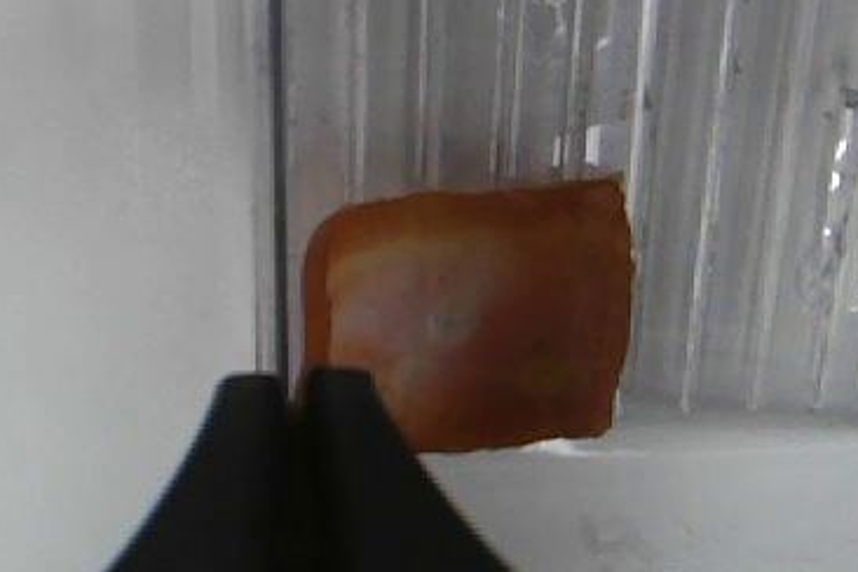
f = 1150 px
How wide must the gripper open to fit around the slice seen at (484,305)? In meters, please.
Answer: 0.050 meters.
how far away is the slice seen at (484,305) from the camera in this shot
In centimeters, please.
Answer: 17.9 centimeters.
